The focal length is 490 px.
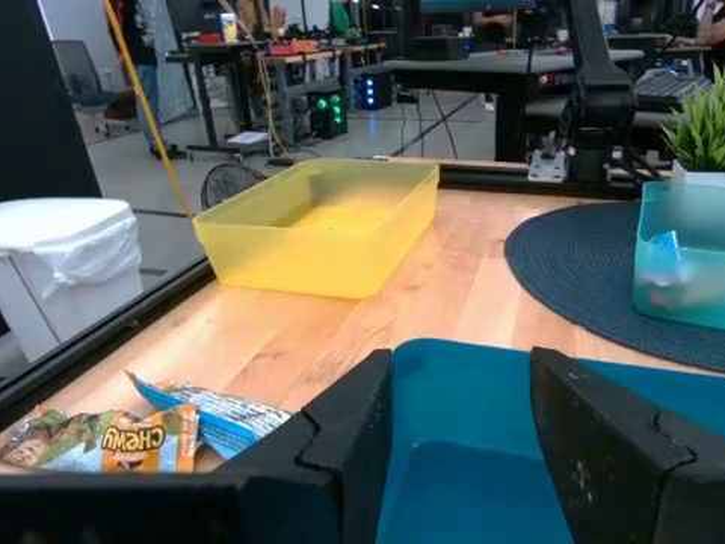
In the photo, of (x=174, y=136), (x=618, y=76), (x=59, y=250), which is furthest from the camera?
(x=174, y=136)

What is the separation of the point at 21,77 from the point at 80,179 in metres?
0.443

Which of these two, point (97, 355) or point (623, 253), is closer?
point (97, 355)

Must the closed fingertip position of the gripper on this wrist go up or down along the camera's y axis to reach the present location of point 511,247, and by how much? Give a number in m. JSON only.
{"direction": "up", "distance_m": 0.048}

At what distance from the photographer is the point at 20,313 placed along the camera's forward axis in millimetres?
1533

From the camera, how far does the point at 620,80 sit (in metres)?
0.606

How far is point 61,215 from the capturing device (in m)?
1.479

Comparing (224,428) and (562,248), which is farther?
(562,248)

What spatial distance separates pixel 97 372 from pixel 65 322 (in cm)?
128.7

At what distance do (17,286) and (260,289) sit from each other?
4.269ft

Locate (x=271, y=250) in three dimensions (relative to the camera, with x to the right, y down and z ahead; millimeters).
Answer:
(-81, -20, 455)

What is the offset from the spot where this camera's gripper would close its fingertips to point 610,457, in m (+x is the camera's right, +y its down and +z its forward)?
(0.014, 0.007, -0.041)

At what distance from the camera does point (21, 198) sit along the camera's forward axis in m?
2.110

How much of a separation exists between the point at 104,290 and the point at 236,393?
1.302m

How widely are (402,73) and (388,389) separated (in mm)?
1270

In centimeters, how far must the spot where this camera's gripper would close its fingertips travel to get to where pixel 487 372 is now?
17.3

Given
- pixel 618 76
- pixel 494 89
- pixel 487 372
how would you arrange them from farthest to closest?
pixel 494 89
pixel 618 76
pixel 487 372

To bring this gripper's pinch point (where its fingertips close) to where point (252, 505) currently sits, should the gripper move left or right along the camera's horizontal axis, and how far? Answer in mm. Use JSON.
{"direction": "left", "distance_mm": 30}

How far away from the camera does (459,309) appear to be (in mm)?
428

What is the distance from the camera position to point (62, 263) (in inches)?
53.64

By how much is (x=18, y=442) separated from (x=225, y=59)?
3804 mm

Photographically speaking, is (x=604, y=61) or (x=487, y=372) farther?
(x=604, y=61)

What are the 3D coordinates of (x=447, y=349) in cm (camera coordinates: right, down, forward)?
(4.8, 4.4, 27.1)

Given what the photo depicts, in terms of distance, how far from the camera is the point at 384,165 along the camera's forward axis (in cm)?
63.6

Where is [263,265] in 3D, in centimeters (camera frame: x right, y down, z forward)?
(-9.1, -0.6, 46.9)

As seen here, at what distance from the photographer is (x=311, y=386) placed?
354 mm

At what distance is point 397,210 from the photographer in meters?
0.470
